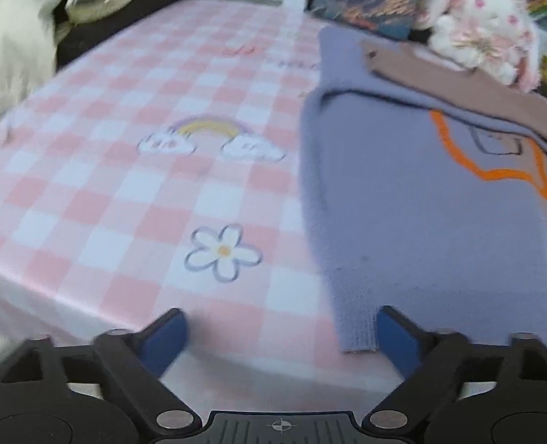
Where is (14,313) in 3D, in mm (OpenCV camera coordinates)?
(-157, 54, 175)

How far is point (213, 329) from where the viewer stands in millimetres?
163

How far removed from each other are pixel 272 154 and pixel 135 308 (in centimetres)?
14.5

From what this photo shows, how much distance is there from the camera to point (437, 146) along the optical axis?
0.286 metres

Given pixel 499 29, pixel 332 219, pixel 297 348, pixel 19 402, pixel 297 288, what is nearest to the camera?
pixel 19 402

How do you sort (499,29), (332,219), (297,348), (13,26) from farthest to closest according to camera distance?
(499,29) > (13,26) > (332,219) > (297,348)

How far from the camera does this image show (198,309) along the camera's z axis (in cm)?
16.9

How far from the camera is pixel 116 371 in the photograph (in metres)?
0.074

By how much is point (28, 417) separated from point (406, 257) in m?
0.196

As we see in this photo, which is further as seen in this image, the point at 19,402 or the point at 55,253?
the point at 55,253

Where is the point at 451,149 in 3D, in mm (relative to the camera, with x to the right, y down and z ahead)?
(155, -64, 288)

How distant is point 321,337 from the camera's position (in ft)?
0.547

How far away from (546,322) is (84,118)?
369 mm

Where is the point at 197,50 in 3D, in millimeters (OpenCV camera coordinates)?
(-86, -193, 375)

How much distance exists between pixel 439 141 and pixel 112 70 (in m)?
0.323

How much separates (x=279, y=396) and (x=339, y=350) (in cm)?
3.6

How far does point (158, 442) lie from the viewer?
5.3cm

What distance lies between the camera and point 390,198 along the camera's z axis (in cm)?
23.2

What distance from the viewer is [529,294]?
0.189 m

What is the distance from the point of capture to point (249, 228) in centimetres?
20.8

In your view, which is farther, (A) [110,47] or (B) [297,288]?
(A) [110,47]

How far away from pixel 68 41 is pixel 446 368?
0.490 metres

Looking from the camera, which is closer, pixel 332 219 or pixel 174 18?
pixel 332 219
